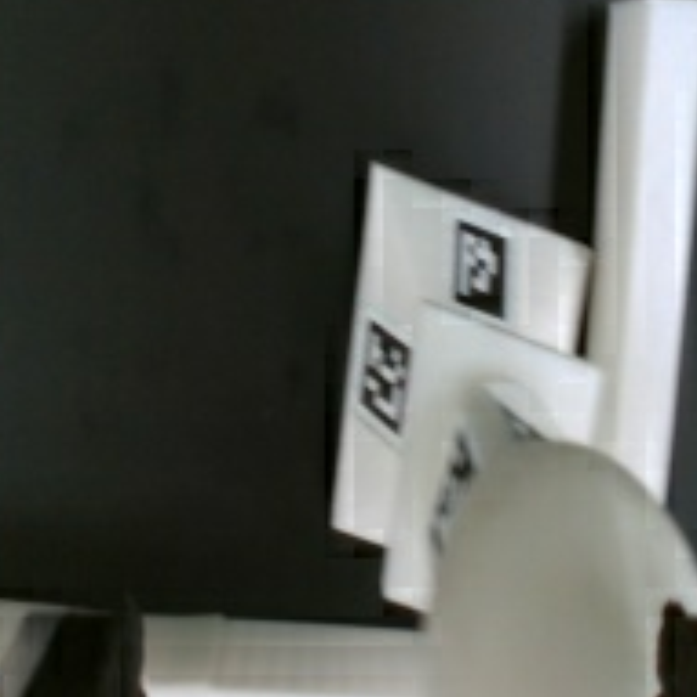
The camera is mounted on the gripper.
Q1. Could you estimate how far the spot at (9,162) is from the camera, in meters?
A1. Approx. 0.224m

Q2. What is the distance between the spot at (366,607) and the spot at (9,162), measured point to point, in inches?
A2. Approx. 6.9in

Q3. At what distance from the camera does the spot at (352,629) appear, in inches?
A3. Approx. 9.7in

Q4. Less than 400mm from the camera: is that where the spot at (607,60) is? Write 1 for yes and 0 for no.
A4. 1

